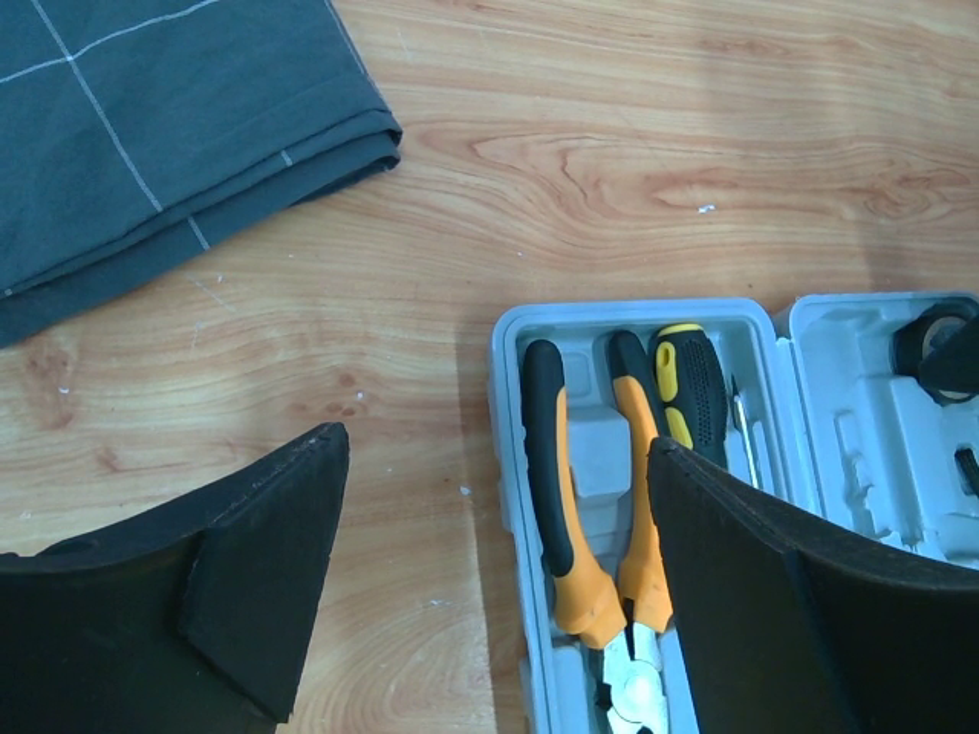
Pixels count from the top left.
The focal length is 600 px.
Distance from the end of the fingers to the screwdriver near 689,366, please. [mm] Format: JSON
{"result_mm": 105}
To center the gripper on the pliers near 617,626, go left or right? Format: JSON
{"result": "right"}
